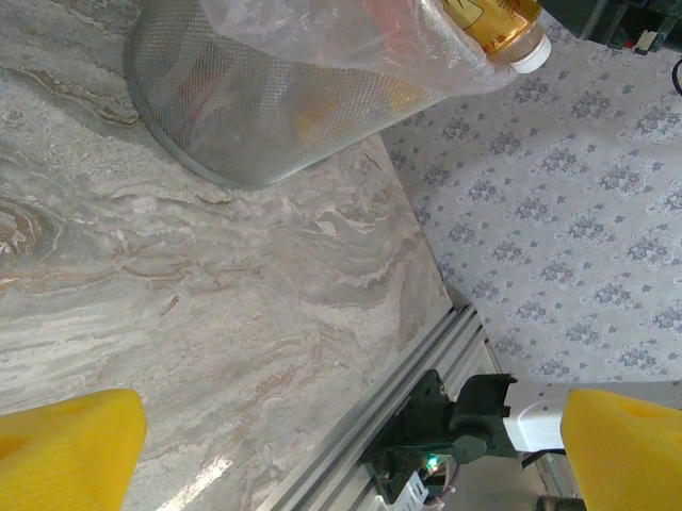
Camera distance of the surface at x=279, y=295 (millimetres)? 453
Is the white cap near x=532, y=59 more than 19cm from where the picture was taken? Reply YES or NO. YES
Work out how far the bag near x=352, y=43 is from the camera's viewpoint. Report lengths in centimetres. 26.6
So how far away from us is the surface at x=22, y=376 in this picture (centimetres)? 27.3
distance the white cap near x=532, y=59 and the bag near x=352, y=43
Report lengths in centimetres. 13.7
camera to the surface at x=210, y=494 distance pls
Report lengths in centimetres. 34.1
